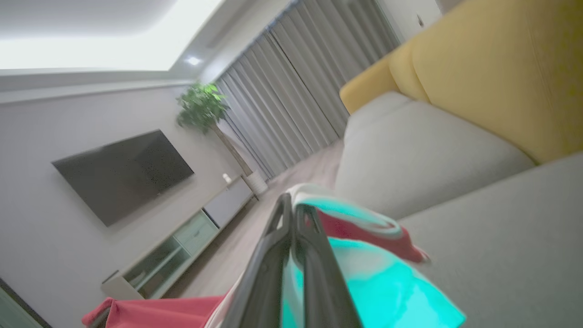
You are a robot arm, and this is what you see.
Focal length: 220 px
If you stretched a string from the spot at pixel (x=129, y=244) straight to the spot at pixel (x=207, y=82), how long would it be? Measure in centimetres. 288 cm.
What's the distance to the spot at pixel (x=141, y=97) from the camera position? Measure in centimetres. 284 cm.
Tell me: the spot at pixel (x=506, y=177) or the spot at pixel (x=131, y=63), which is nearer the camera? The spot at pixel (x=506, y=177).
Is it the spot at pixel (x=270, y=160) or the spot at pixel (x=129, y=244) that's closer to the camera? The spot at pixel (x=129, y=244).
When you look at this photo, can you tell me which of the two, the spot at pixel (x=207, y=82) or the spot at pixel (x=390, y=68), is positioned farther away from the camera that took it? The spot at pixel (x=207, y=82).
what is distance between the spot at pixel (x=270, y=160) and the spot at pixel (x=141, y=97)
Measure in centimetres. 214 cm.
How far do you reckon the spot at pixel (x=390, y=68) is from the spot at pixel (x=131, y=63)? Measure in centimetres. 294 cm.
